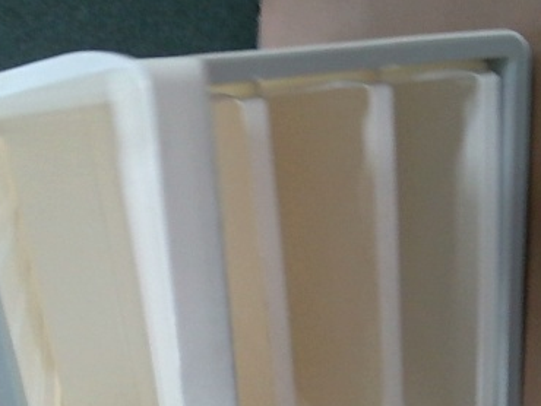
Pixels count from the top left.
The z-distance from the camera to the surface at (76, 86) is 159 mm.
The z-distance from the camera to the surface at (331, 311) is 334 mm.
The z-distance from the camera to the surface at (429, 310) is 355 mm.
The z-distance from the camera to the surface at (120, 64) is 128 mm.
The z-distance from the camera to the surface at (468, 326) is 352 mm.
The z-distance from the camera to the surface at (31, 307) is 287 mm.
